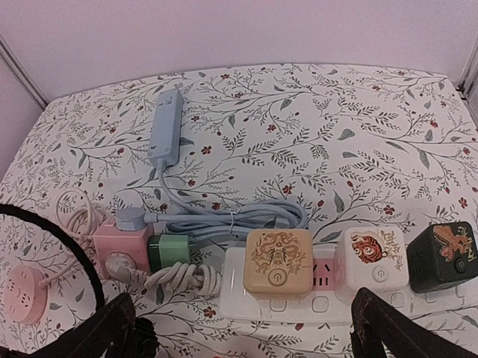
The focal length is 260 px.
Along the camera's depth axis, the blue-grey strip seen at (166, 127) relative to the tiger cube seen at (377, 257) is farther.
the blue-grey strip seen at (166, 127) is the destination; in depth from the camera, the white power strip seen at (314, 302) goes farther
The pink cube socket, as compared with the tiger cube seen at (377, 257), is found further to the left in the image.
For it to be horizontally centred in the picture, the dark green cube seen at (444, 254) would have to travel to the left.
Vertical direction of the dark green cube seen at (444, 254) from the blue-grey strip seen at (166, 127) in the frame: down
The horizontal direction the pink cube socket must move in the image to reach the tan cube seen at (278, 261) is right.
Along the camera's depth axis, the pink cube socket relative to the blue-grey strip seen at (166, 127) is closer.
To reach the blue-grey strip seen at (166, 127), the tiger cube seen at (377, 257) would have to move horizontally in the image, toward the left.
